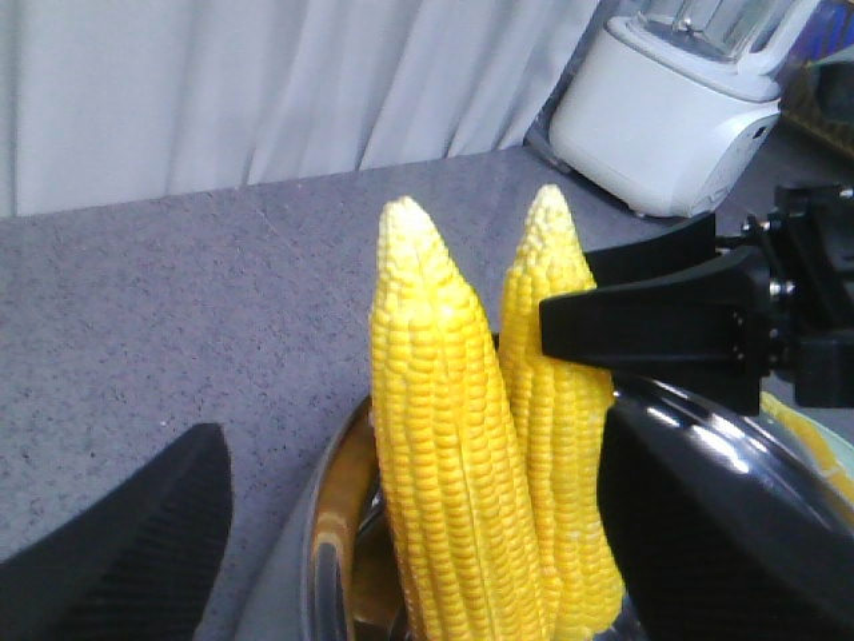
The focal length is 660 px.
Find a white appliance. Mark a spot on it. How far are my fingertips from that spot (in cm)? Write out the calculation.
Where the fingertips would meet: pixel (413, 457), depth ≈ 12.0 cm
White appliance: pixel (669, 107), depth ≈ 70.1 cm
Forward = object depth - fingertip depth = 70.1 - 12.0 = 58.1 cm
Right of the fingertips ≈ 26.8 cm
Down from the fingertips ≈ -22.2 cm
Distance = √(forward² + right² + down²) = √(58.1² + 26.8² + (-22.2)²) = 67.7 cm
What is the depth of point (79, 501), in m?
0.32
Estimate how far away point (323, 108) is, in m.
0.60
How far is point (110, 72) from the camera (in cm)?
42.9
